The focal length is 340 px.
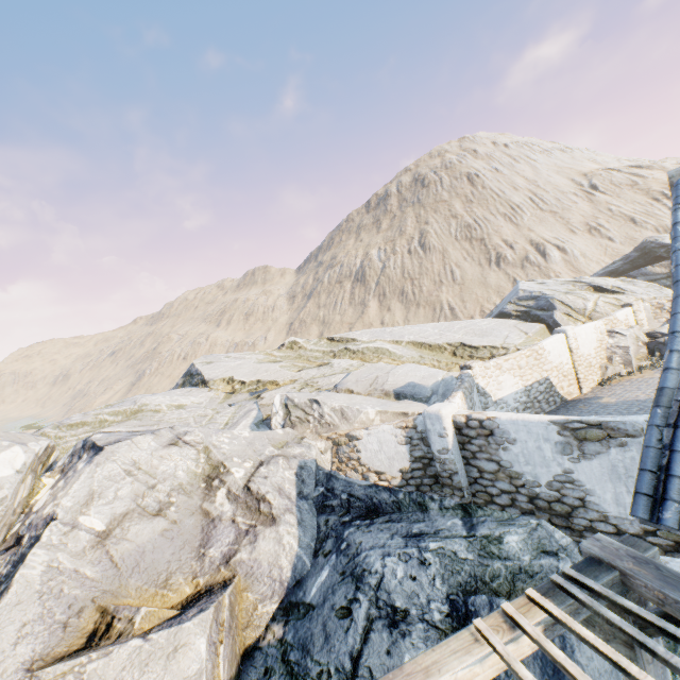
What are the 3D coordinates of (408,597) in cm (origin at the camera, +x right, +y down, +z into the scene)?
(106, 399, 527)

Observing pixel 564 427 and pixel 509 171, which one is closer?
pixel 564 427

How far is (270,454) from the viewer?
855 centimetres

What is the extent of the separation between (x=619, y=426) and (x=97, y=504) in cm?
954

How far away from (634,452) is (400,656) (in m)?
4.97

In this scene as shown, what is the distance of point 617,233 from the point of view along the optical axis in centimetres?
4934

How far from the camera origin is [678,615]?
100 inches

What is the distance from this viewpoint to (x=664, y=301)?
61.6ft

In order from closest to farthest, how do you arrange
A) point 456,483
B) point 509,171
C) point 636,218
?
point 456,483, point 636,218, point 509,171

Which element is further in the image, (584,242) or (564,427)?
(584,242)

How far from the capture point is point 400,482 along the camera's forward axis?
9195 mm

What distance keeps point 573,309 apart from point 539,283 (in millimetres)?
7182

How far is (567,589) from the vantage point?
2814 mm

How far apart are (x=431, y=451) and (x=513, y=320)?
17.2m

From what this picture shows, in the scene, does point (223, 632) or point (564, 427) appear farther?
point (564, 427)

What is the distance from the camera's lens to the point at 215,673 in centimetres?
482

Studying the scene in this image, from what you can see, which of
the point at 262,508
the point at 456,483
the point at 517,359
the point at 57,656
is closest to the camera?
the point at 57,656

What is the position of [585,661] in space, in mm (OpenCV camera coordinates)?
(3044, 3977, 4207)

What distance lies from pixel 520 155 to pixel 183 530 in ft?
303

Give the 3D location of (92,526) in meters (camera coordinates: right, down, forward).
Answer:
(-4.44, 3.35, 6.11)

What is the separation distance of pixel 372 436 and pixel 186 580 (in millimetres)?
5168

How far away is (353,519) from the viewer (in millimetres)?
6961

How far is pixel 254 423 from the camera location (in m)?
12.9
